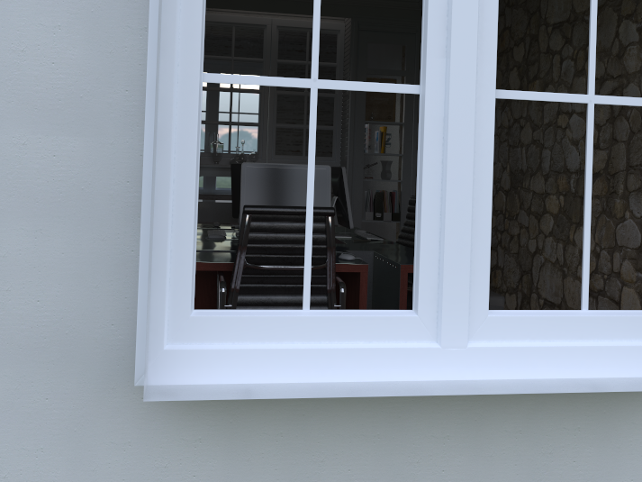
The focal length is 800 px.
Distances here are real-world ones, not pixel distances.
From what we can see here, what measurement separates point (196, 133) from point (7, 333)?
0.66m

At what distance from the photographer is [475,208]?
2.00 meters

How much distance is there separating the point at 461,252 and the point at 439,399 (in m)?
0.42

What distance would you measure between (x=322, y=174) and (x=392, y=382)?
2437 millimetres

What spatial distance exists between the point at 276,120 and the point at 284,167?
3653 millimetres

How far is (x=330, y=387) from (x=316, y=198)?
2.44 m

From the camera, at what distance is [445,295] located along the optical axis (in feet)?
6.52

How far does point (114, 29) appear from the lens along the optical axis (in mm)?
1939

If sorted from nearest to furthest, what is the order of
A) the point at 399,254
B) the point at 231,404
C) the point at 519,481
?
the point at 231,404 < the point at 519,481 < the point at 399,254

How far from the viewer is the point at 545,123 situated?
4.81m

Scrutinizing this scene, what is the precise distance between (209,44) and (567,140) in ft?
14.0

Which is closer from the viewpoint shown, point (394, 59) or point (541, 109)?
point (541, 109)

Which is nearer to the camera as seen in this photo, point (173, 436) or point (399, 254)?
point (173, 436)

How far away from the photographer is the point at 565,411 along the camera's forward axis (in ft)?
7.25

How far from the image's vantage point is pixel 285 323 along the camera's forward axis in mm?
1949

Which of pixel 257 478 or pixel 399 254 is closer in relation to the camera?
pixel 257 478

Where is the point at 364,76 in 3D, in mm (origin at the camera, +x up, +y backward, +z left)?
(1583, -7555, -415)

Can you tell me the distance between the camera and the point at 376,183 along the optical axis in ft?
31.3

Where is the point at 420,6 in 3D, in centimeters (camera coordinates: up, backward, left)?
(225, -747, -96)

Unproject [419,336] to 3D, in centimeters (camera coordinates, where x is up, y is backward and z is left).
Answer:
(-23, -200, -24)

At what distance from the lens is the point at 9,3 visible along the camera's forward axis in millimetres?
1899

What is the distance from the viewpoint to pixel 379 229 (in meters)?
9.36

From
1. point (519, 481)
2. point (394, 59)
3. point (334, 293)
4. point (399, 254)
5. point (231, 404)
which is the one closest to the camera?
point (231, 404)
